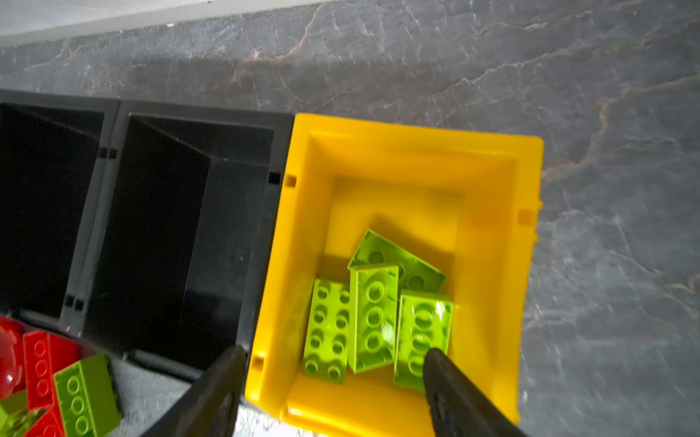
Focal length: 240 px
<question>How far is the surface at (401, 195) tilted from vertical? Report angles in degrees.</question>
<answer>Approx. 88 deg</answer>
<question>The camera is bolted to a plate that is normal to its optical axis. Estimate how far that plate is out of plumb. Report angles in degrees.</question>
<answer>Approx. 80 deg</answer>
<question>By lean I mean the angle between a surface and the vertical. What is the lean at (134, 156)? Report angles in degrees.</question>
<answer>Approx. 0 deg</answer>
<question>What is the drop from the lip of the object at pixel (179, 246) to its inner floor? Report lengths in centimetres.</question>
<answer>Approx. 7.6 cm</answer>
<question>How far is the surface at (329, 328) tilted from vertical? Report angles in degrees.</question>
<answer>Approx. 86 deg</answer>
